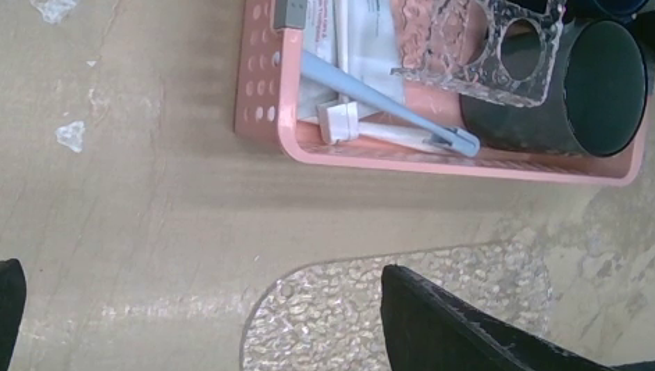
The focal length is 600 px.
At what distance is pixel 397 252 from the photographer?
0.458 meters

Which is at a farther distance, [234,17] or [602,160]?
[602,160]

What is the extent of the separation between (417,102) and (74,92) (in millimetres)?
245

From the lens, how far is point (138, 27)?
0.330 meters

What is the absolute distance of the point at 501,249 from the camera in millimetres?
520

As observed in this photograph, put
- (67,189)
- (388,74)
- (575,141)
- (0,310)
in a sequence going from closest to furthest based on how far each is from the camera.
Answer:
1. (0,310)
2. (67,189)
3. (388,74)
4. (575,141)

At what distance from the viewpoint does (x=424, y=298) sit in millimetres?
120

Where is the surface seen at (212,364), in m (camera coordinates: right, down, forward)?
(-0.076, 0.116, 0.384)

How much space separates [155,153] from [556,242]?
1.218ft

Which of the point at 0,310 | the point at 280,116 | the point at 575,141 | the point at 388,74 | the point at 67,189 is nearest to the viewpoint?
the point at 0,310

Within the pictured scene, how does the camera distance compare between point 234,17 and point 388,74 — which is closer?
point 234,17

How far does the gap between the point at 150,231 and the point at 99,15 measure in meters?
0.128

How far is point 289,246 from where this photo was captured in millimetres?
406

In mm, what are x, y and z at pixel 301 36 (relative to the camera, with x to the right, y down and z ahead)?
(-14, -73, 296)

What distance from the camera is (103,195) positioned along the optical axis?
331 millimetres

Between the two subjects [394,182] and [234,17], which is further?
[394,182]

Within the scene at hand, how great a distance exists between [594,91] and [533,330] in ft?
0.730

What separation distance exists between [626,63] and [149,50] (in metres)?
0.319

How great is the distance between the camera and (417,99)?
44.9 centimetres

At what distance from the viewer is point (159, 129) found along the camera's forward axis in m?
0.345

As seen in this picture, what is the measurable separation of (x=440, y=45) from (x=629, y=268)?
33.9 centimetres

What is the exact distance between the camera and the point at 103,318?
13.38 inches

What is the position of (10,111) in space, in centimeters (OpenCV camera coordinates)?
(-16.9, -3.9, 29.7)
